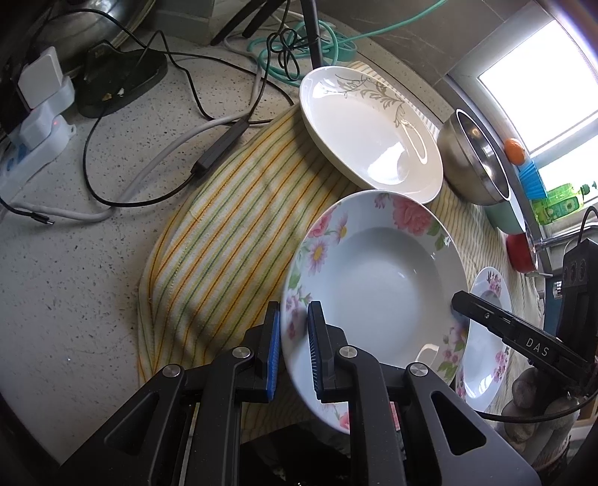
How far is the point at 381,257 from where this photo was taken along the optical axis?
0.561 ft

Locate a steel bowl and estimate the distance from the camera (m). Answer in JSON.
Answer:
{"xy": [475, 157], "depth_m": 0.186}

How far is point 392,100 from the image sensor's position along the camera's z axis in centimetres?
23.0

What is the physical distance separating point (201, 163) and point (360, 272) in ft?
0.49

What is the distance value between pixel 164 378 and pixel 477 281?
285mm

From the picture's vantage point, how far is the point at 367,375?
0.06 metres

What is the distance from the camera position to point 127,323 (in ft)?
0.44

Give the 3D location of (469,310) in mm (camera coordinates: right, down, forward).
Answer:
(147, 52, 148)

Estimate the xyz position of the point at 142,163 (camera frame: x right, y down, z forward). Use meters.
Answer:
(-0.139, -0.078, 0.165)

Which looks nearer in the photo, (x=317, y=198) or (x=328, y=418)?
(x=328, y=418)

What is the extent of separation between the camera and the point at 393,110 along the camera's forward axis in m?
0.24

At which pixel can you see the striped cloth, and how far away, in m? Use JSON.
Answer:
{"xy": [224, 243], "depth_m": 0.147}

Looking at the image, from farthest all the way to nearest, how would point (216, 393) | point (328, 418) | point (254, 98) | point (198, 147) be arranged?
point (254, 98), point (198, 147), point (328, 418), point (216, 393)

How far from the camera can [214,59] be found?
0.730ft

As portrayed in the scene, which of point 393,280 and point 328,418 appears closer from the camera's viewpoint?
point 328,418

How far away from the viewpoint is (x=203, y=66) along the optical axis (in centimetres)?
21.4

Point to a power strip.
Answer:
(46, 149)

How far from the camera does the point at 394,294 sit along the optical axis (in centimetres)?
17.1

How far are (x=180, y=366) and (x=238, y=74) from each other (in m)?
0.31

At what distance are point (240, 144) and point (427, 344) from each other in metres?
0.25
